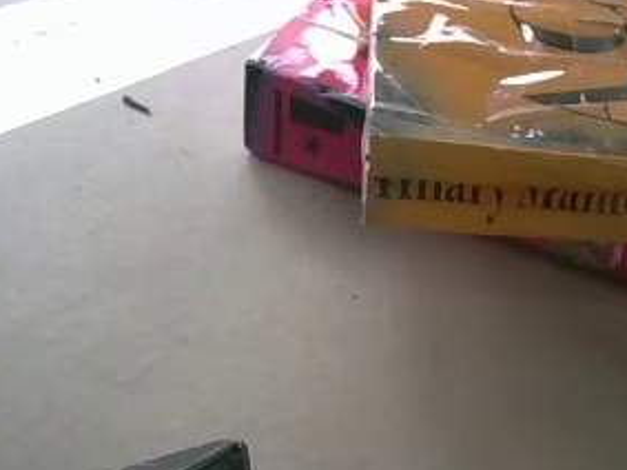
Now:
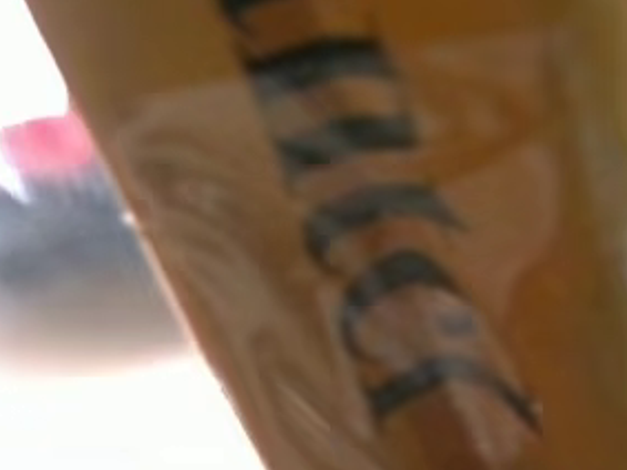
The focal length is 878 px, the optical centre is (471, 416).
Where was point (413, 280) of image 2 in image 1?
moved
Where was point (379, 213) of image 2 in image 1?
moved
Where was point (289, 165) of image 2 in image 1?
moved
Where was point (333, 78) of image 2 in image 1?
moved
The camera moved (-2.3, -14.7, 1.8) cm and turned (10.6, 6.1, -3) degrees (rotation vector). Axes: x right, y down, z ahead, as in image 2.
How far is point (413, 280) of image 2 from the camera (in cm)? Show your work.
In image 1: it moved, so can't triangulate
Depth ~ 5.9 cm
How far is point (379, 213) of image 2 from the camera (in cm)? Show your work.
In image 1: it moved, so can't triangulate
Depth ~ 5.7 cm
